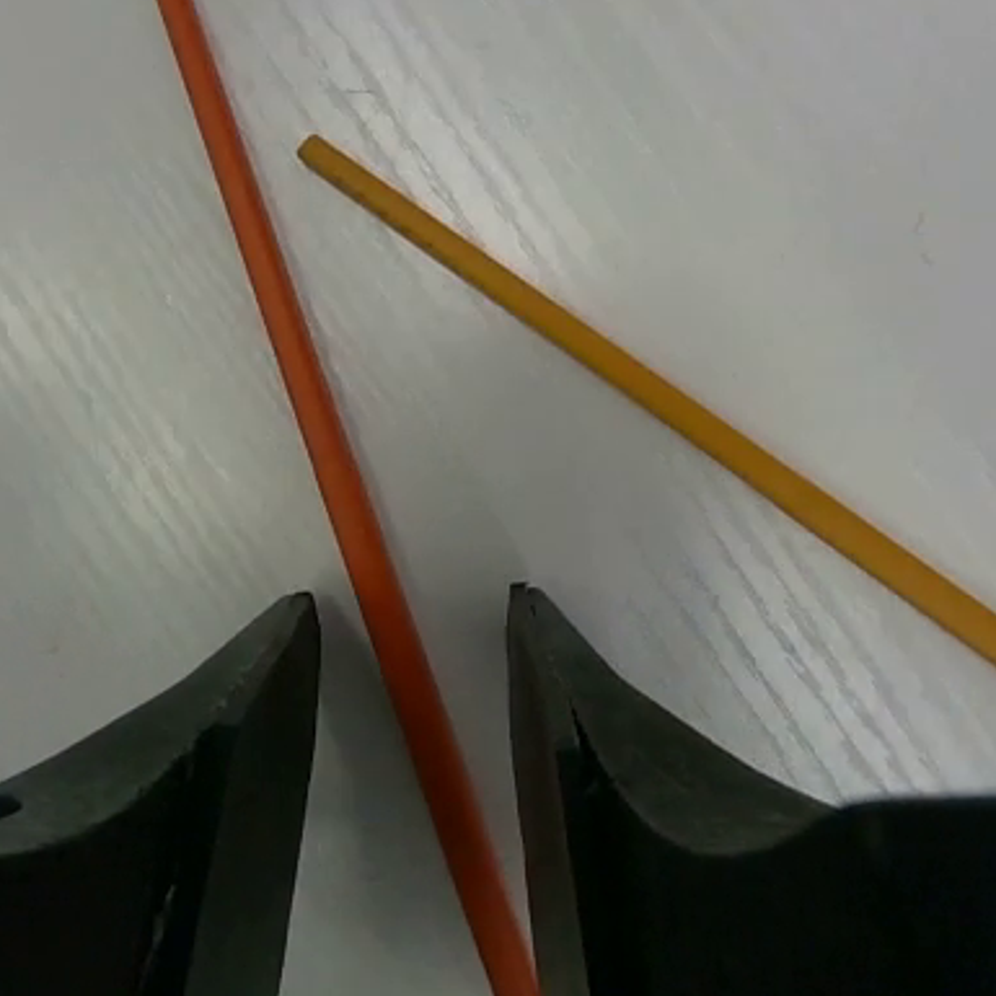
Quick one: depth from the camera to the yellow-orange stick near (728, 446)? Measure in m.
Its depth is about 0.144 metres.
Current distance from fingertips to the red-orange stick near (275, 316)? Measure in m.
The gap is 0.047 metres.
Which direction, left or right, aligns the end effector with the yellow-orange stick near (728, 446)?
For the yellow-orange stick near (728, 446), it's right.
